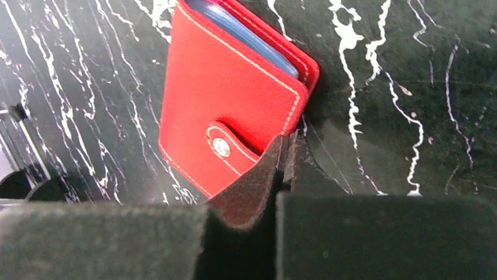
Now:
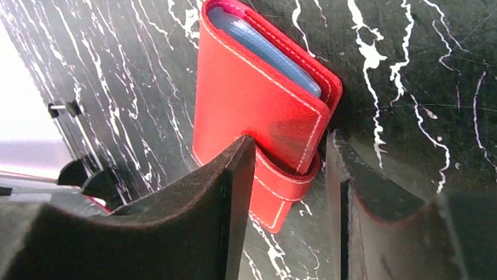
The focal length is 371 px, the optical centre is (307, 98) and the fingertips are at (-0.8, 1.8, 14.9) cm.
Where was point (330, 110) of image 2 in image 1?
[308, 91]
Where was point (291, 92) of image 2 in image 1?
[269, 73]
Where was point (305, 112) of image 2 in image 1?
[283, 93]
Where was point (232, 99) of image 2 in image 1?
[206, 84]
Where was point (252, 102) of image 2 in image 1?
[228, 85]
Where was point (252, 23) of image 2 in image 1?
[227, 8]
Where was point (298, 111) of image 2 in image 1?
[276, 92]
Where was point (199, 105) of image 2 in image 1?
[168, 94]
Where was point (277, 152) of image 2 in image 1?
[253, 136]
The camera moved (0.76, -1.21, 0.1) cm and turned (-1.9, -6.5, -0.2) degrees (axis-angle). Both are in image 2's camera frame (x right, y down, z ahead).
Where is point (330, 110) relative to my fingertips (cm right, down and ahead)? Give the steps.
In image 1: (308, 91)
Lens distortion: small
With the camera's turn undone = (308, 91) rotated by (1.9, 6.5, 0.2) degrees = (350, 79)
Parallax in y = 79 - 110 = -31 px
Pixels from centre = 79 - 98 = -19 px
Depth = (focal length × move down - pixels from centre × move ahead) / parallax = (371 × (-1.21) - (-19) × 0.1) / (-31) = (-448.91 - (-1.9)) / (-31) = -447.01 / (-31) = 14.4 cm
Right of the camera = (x - centre x) × depth / focal length = (330 - 307) × 14.4 / 371 = 0.9 cm
Down from the camera = (y - centre y) × depth / focal length = (110 - 98) × 14.4 / 371 = 0.5 cm
Offset = (right, down, depth) - fingertips = (0.9, 0.5, 14.4) - (-0.8, 1.8, 14.9) = (1.7, -1.3, -0.5) cm
Between the fingers? maybe
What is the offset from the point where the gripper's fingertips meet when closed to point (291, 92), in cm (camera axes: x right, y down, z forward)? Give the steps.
In image 1: (269, 73)
Lens distortion: small
With the camera's turn undone = (269, 73) rotated by (1.9, 6.5, 0.2) degrees = (311, 61)
Parallax in y = 61 - 92 = -31 px
Pixels from centre = 61 - 98 = -37 px
Depth = (focal length × move down - pixels from centre × move ahead) / parallax = (371 × (-1.21) - (-37) × 0.1) / (-31) = (-448.91 - (-3.7)) / (-31) = -445.21 / (-31) = 14.4 cm
Right of the camera = (x - centre x) × depth / focal length = (291 - 307) × 14.4 / 371 = -0.6 cm
Down from the camera = (y - centre y) × depth / focal length = (92 - 98) × 14.4 / 371 = -0.2 cm
Offset = (right, down, depth) - fingertips = (-0.6, -0.2, 14.4) - (-0.8, 1.8, 14.9) = (0.2, -2.0, -0.5) cm
Between the fingers? maybe
